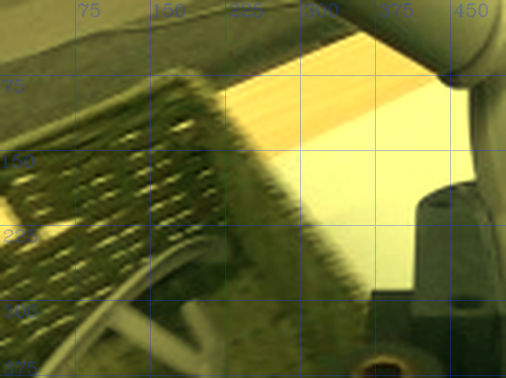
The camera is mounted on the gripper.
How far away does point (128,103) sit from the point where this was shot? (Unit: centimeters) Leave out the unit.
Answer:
35.8
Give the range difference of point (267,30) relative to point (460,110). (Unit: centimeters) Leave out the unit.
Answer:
127.8
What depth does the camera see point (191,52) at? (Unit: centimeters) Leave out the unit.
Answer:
175.5
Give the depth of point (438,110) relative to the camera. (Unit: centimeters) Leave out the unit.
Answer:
49.2
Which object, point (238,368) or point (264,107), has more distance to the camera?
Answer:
point (264,107)
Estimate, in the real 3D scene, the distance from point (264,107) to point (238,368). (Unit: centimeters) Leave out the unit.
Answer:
21.7
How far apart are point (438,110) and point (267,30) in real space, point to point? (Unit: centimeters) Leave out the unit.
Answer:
131.1
